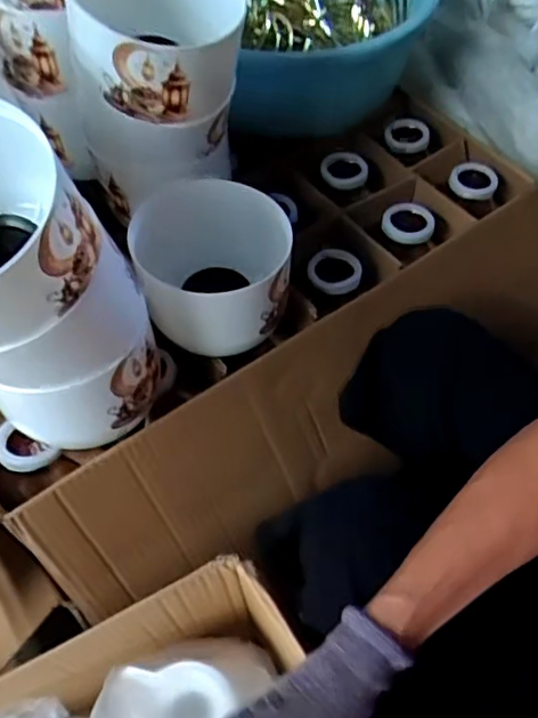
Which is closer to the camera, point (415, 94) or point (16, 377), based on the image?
point (16, 377)

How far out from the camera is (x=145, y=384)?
1.871 feet

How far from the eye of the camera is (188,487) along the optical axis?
637 millimetres

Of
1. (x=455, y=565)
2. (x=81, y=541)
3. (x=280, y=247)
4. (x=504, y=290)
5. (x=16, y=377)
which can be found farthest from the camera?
(x=504, y=290)

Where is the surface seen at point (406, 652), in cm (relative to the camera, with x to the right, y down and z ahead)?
(8.0, 17.1, 36.3)

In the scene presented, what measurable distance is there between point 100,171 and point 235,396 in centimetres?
26.5

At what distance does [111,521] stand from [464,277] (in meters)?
0.455

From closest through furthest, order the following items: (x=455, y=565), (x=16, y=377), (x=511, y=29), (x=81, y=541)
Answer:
(x=455, y=565), (x=16, y=377), (x=81, y=541), (x=511, y=29)

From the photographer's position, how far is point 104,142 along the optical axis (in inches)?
25.59

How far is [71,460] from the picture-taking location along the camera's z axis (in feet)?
2.044

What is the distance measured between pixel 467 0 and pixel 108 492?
2.745 feet

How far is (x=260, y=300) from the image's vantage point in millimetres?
588

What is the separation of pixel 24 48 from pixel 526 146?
576mm

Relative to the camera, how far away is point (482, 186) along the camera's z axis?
2.583 feet

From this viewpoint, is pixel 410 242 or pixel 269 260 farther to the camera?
pixel 410 242

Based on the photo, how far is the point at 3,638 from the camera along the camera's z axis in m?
0.735

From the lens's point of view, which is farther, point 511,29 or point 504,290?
point 511,29

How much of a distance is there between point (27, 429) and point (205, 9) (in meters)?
0.412

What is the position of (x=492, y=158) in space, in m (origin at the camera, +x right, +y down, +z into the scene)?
(0.283, -0.251, 0.820)

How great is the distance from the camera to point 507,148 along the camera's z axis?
0.831 m

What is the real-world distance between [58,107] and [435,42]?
0.511 meters

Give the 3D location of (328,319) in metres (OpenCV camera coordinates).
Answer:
(0.061, -0.038, 0.651)

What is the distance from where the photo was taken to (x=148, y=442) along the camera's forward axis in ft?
1.965
